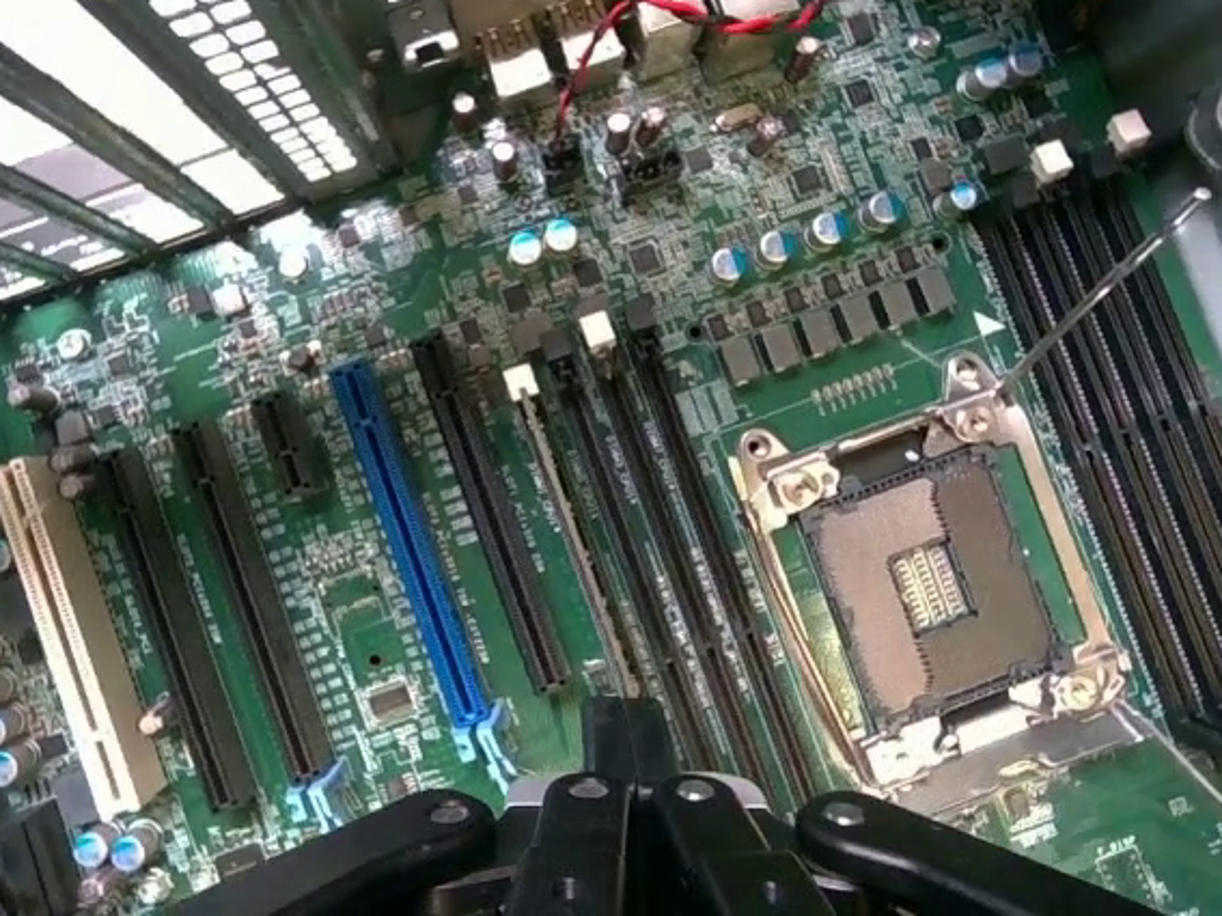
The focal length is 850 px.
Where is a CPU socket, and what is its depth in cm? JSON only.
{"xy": [927, 585], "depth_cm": 21.2}
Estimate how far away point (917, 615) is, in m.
0.21
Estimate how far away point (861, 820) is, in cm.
9.2
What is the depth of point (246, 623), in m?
0.20
